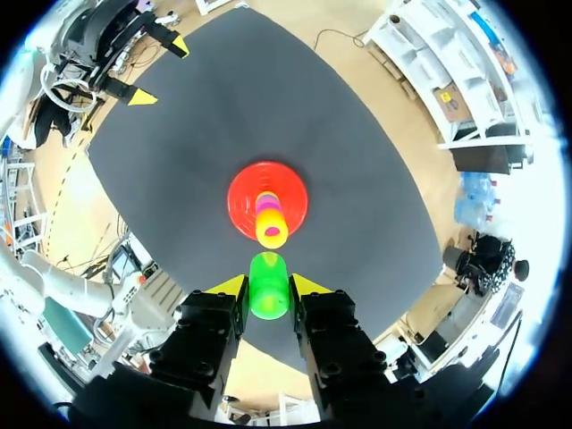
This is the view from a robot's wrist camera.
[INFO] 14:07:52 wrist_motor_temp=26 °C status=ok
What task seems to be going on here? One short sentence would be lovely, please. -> The gripper seems to be stacking colourful cups on a red plate.
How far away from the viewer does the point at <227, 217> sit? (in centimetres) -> Roughly 41.1cm
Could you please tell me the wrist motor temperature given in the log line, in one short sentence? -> The wrist motor temperature is 26 °C.
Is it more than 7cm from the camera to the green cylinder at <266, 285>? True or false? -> True
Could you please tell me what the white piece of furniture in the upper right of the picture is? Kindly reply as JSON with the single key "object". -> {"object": "shelf"}
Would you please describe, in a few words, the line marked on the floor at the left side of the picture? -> A dark dashed line
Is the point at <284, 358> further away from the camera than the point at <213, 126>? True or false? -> True
